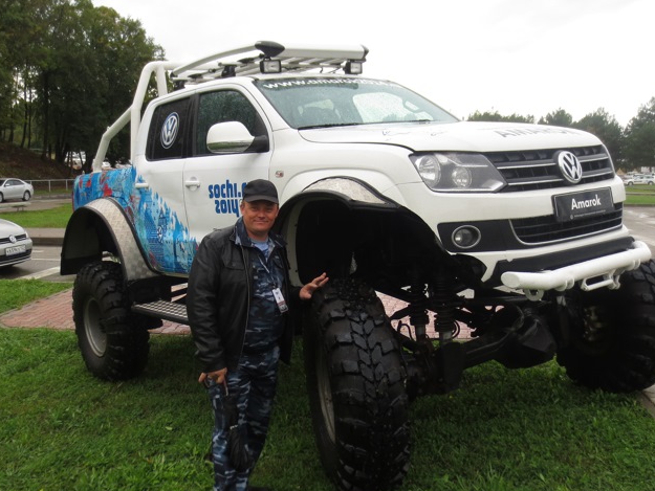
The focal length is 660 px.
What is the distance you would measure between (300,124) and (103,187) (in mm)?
2422

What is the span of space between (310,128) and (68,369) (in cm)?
322

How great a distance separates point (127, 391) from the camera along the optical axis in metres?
5.00

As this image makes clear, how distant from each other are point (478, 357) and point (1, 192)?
33.9 m

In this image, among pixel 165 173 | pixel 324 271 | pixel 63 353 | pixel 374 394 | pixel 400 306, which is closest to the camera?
pixel 374 394

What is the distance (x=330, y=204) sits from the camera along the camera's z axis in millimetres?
3695

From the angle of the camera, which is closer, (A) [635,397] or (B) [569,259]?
(B) [569,259]

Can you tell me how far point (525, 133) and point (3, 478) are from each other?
343 centimetres

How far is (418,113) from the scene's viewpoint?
14.4 feet

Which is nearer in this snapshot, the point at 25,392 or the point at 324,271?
the point at 324,271

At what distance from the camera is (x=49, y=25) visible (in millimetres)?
44681

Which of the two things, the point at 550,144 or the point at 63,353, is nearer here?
the point at 550,144

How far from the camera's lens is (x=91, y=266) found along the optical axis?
5.35 m

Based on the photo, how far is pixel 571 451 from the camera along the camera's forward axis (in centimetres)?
368

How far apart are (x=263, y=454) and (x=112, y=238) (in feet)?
6.95

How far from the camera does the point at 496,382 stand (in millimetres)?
4850

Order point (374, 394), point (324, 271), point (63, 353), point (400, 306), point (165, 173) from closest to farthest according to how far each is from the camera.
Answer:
point (374, 394) → point (324, 271) → point (165, 173) → point (63, 353) → point (400, 306)

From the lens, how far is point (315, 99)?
4132mm

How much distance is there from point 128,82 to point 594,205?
4889 centimetres

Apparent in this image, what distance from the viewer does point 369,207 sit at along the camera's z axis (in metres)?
3.04

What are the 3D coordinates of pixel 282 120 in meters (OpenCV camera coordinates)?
(-0.27, -0.74, 3.85)

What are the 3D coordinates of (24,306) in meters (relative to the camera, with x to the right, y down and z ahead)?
(-3.81, 0.76, 8.24)

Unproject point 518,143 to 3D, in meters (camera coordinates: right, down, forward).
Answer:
(0.96, -0.51, 3.29)
